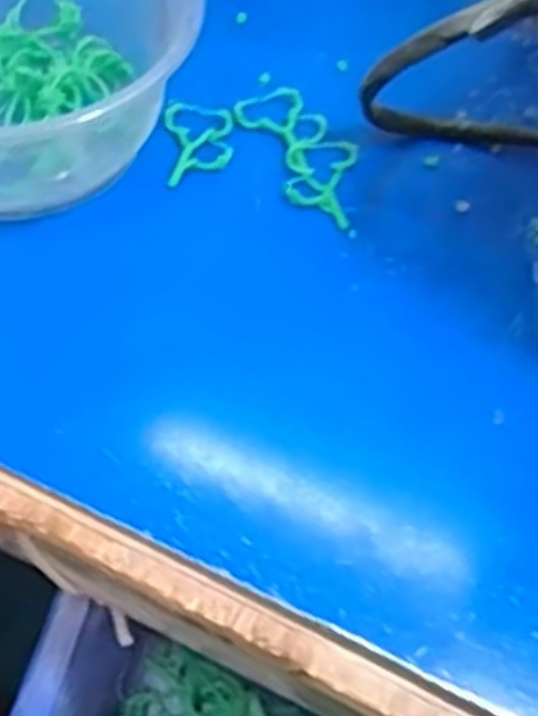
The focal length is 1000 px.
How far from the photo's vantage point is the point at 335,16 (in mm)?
430

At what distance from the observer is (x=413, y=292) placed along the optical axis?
0.342 meters

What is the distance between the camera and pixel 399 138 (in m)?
0.381

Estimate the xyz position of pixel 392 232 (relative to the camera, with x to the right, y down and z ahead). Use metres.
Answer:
(0.044, -0.045, 0.356)

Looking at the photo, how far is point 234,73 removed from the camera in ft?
1.313

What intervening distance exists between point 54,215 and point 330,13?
16.1 cm

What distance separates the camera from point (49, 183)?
13.93 inches

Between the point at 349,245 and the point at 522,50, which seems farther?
the point at 522,50

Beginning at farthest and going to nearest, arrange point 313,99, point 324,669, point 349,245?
point 313,99 > point 349,245 > point 324,669

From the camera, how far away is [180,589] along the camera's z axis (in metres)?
0.282

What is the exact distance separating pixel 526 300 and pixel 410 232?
0.153 ft

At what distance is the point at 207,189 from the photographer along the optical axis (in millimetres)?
364

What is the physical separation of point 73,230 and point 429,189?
5.17 inches

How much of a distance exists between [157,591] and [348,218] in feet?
0.488

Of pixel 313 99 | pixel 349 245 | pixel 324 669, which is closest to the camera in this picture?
pixel 324 669

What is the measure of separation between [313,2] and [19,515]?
0.265m

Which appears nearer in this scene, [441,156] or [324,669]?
[324,669]

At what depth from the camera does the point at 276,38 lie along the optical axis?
417mm

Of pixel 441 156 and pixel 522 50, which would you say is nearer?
pixel 441 156

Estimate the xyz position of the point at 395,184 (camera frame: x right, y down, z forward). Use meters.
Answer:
(0.047, -0.064, 0.370)

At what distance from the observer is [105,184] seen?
360mm

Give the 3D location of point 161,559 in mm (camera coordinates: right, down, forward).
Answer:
(-31, 56, 286)

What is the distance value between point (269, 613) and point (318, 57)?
0.776ft
